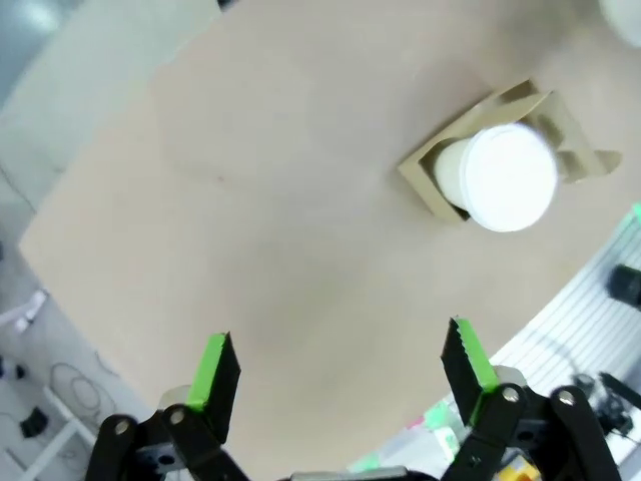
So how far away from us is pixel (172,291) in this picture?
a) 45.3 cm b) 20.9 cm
a)
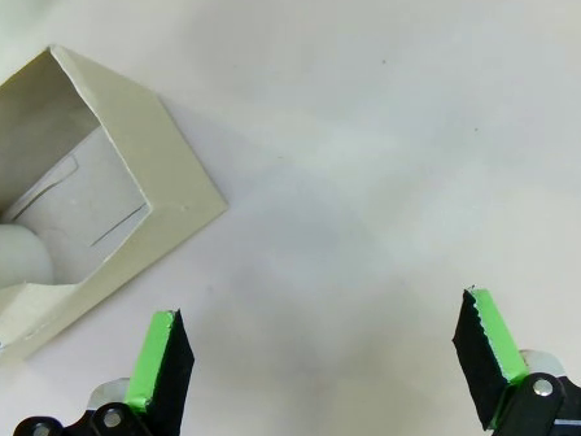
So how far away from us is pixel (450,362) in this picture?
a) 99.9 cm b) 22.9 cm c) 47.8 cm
b)
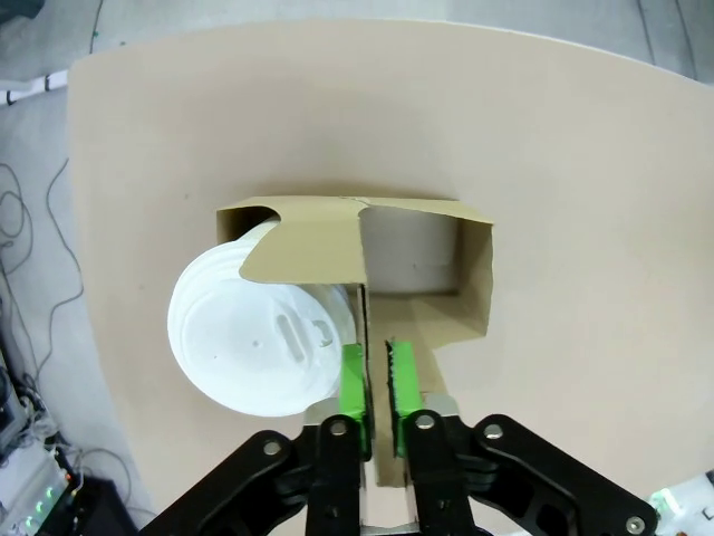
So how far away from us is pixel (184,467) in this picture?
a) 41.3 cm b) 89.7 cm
a)
